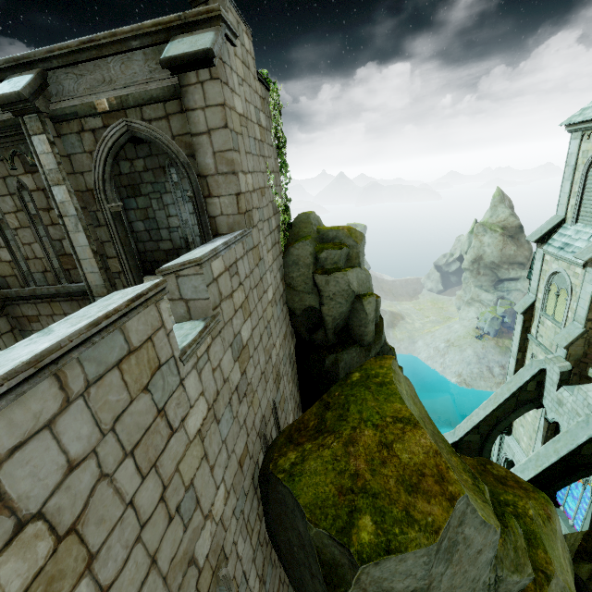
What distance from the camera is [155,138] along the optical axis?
5.57 m

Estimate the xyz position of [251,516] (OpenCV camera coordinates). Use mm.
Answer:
(-763, 3753, 5035)

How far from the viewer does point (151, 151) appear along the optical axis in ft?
29.2

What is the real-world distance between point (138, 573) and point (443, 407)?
215 ft

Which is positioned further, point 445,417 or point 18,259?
point 445,417

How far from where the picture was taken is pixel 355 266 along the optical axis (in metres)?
8.52

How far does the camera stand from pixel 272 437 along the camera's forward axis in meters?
6.57

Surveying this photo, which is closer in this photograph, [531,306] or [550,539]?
[550,539]

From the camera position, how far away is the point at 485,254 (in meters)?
66.8

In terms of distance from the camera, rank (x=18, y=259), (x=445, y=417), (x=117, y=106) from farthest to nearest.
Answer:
(x=445, y=417) > (x=18, y=259) > (x=117, y=106)

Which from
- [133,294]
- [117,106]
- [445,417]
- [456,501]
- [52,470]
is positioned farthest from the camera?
[445,417]

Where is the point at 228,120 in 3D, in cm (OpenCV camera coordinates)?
(-116, -302, 511)

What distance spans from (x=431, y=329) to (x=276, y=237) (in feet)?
240

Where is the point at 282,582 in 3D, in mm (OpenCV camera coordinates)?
(-299, 6385, 6602)

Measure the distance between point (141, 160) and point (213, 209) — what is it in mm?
5289

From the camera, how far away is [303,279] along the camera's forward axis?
28.3ft

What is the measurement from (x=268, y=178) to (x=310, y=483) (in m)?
6.73

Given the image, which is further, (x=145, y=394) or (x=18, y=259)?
(x=18, y=259)

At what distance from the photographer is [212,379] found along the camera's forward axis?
3.97 metres

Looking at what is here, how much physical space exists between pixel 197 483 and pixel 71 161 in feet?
21.4

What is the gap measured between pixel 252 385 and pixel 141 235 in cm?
729

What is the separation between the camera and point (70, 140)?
5.86 meters

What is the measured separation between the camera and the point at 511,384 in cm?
1756
